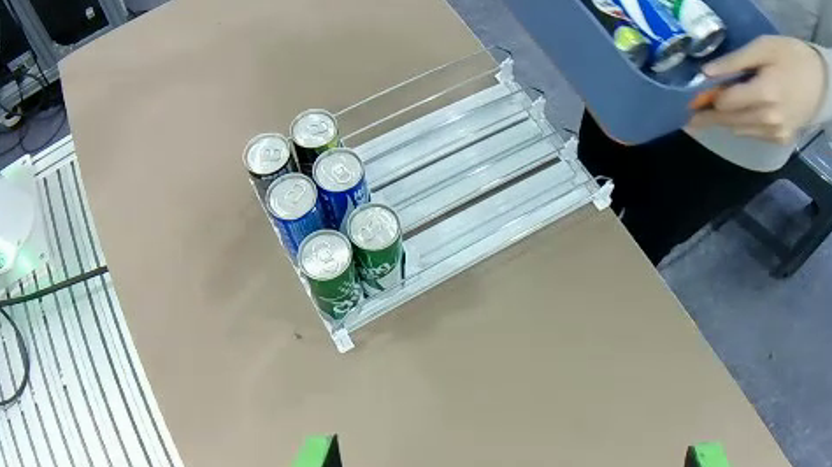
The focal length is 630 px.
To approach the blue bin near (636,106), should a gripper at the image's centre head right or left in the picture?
right
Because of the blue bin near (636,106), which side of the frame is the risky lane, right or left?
right
